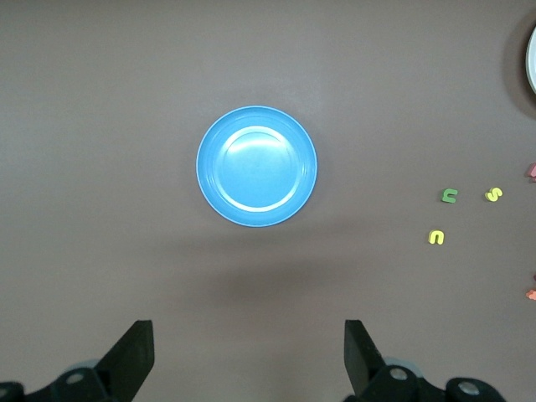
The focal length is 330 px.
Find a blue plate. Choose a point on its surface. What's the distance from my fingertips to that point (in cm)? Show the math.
Where the fingertips would meet: at (250, 327), depth ≈ 16.4 cm
Blue plate: at (257, 167), depth ≈ 54.8 cm
Ahead = object depth − fingertip depth = 54.8 − 16.4 = 38.4 cm
Right of the fingertips ≈ -1.2 cm
Down from the fingertips ≈ -12.6 cm
Straight-line distance = √(ahead² + right² + down²) = √(38.4² + (-1.2)² + (-12.6)²) = 40.4 cm
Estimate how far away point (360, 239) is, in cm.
57.4
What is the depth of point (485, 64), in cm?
53.8
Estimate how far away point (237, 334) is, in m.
0.593
